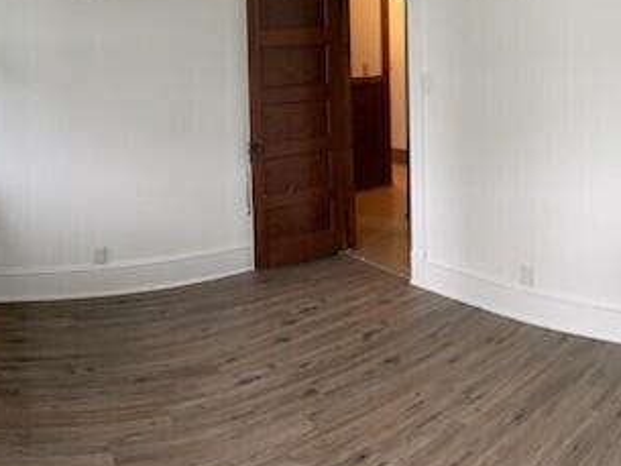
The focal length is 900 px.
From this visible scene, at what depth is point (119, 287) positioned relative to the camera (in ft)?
20.4

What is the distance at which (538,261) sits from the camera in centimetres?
511

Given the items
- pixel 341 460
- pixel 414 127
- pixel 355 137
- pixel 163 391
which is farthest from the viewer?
pixel 355 137

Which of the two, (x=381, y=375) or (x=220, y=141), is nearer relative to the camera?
(x=381, y=375)

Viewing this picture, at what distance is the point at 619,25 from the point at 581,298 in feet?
4.81

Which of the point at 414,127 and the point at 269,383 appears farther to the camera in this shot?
the point at 414,127

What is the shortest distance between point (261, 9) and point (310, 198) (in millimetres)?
1430

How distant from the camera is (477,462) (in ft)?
11.3

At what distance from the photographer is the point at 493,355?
4649mm

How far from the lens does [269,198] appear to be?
21.8ft

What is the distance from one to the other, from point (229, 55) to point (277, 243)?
1.40 m

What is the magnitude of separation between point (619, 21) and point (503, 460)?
7.81ft

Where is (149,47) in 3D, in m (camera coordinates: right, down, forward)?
(-1.06, -1.23, 6.11)

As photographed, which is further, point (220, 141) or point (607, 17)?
point (220, 141)

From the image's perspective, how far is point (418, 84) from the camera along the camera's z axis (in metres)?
5.85

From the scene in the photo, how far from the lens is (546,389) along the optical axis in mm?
4142

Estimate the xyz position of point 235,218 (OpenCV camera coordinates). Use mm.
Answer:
(-541, -102, 6593)

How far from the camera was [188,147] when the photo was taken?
6341 millimetres

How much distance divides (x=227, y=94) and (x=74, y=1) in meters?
1.18

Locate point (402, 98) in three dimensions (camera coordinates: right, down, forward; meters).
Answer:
(1.07, -1.56, 10.46)

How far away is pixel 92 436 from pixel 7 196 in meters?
2.55

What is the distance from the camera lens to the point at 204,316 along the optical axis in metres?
5.59

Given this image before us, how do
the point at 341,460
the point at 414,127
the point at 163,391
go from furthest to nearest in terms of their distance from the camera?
the point at 414,127
the point at 163,391
the point at 341,460
